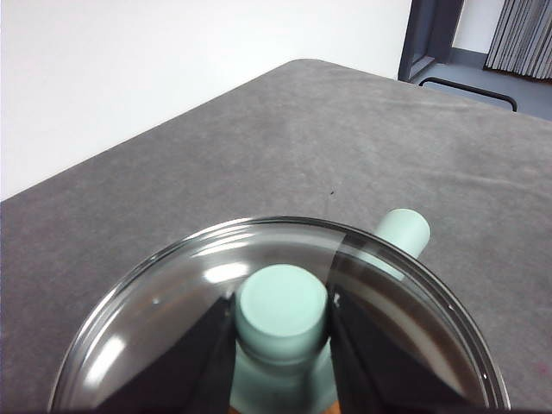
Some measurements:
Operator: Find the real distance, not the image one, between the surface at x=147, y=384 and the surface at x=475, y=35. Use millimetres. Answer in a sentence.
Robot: Between the surface at x=147, y=384 and the surface at x=475, y=35, the distance is 3330 millimetres.
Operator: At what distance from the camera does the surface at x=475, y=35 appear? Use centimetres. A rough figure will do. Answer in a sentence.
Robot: Relative to the camera, the surface at x=475, y=35 sits at a depth of 282 centimetres.
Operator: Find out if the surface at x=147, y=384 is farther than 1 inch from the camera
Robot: Yes
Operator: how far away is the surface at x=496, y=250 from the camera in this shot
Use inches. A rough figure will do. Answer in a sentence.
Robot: The surface at x=496, y=250 sits 16 inches from the camera.
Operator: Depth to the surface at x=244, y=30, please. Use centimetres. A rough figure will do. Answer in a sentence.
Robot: The estimated depth of the surface at x=244, y=30 from the camera is 65 centimetres.
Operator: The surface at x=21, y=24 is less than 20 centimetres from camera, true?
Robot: No
